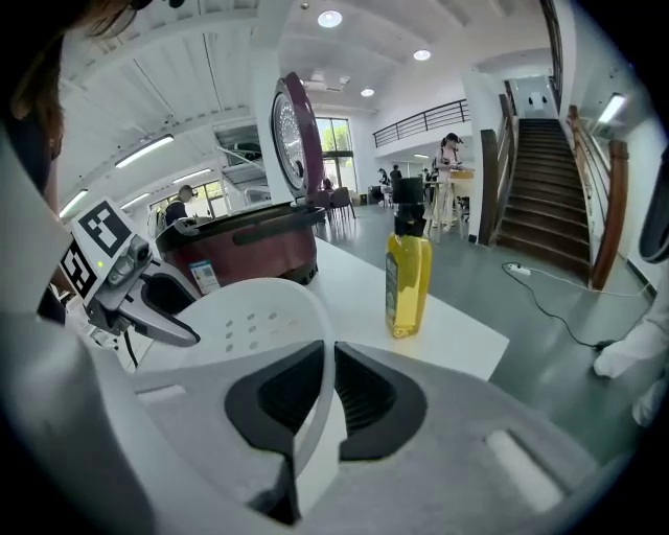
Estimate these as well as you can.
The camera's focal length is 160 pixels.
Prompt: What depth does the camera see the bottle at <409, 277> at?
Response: 16cm.

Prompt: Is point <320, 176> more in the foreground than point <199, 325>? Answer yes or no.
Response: No.

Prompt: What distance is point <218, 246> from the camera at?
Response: 23cm.

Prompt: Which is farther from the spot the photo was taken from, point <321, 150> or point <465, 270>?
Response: Point <465, 270>.

